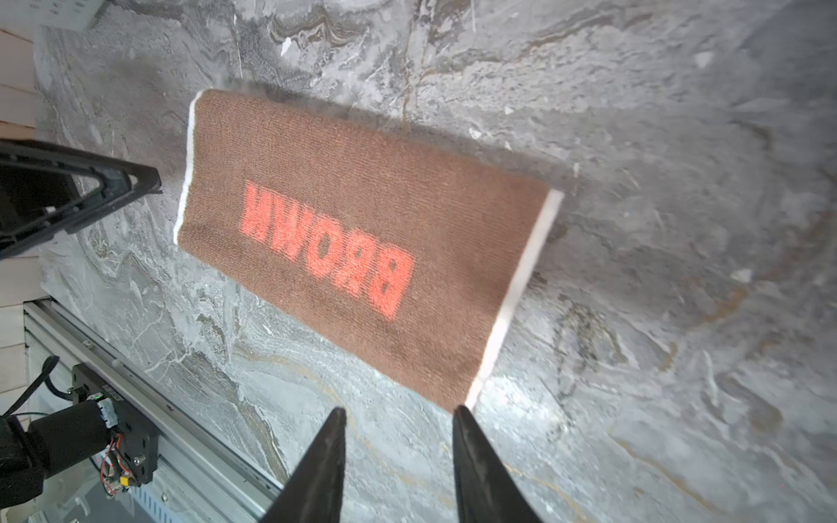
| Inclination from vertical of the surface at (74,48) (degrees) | 90° |
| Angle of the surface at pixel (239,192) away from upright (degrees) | 86° |
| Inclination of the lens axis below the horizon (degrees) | 67° |
